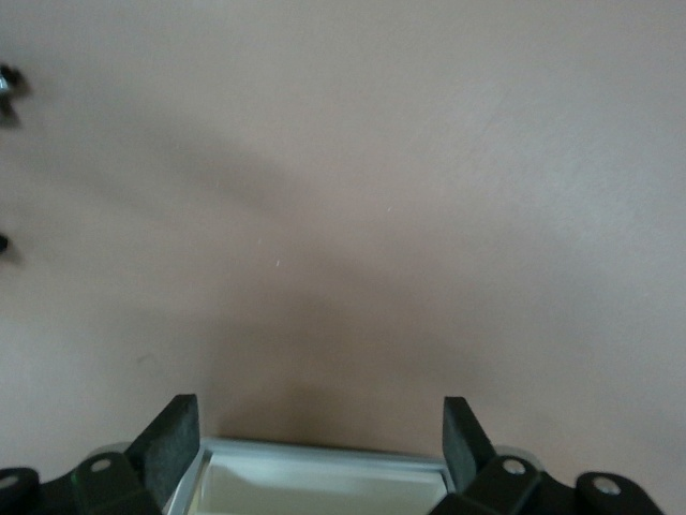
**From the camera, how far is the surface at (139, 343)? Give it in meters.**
Roughly 0.408 meters from the viewpoint.

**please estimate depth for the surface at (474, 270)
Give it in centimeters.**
It's about 37.9 centimeters away.

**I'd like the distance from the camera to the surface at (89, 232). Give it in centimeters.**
Its depth is about 36.5 centimeters.

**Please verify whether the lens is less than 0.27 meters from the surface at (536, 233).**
no

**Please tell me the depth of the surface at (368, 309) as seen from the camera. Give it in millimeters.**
It's 393 millimeters away.

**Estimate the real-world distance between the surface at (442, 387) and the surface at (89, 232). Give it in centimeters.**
Best guess: 36.7 centimeters.

